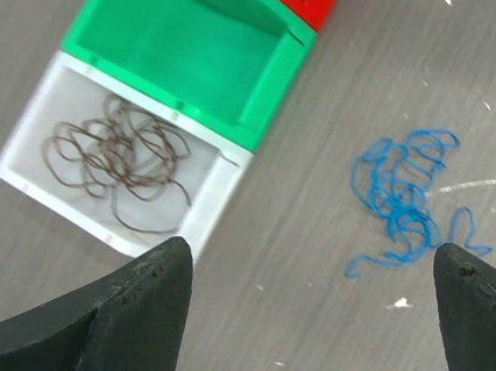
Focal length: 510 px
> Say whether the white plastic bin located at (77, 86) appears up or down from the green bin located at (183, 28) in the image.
down
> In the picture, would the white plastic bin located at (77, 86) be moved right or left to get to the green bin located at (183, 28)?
right
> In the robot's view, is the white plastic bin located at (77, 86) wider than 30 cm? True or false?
false
